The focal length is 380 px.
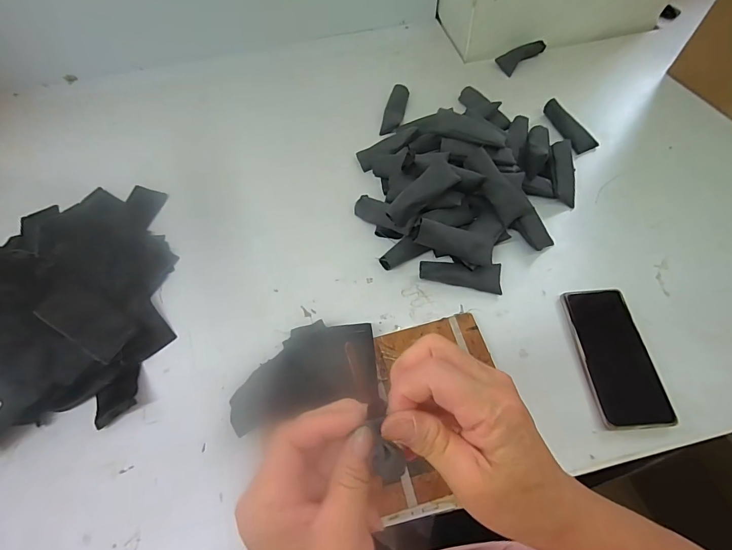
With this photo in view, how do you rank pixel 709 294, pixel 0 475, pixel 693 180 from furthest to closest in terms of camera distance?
pixel 693 180, pixel 709 294, pixel 0 475

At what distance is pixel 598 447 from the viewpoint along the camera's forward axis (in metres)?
0.400

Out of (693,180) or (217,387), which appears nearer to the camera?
(217,387)

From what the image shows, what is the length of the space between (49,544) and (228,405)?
20.9 centimetres

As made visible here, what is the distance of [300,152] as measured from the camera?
642 millimetres

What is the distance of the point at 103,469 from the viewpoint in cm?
41.0

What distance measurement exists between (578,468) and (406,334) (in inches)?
8.88

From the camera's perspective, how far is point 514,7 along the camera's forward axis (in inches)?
26.78

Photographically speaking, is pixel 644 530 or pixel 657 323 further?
pixel 657 323

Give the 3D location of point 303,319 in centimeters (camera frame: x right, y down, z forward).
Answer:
(-8.0, 5.7, 48.4)

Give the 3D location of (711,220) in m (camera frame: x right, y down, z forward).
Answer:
(0.483, -0.076, 0.527)

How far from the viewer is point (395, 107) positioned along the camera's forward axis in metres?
0.665

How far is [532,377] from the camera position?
0.441 metres

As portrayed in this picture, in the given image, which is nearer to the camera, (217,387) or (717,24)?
(217,387)

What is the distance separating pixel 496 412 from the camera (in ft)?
0.568

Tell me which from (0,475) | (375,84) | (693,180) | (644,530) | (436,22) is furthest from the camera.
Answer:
(436,22)

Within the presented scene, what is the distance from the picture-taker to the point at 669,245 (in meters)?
0.511

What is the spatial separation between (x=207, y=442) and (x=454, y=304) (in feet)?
1.085

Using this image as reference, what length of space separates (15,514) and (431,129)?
2.192 feet

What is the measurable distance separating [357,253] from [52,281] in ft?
1.291

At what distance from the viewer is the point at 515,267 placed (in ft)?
1.662

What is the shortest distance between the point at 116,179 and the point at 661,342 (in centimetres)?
82.7

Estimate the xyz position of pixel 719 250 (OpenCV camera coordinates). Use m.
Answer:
(0.472, -0.032, 0.504)
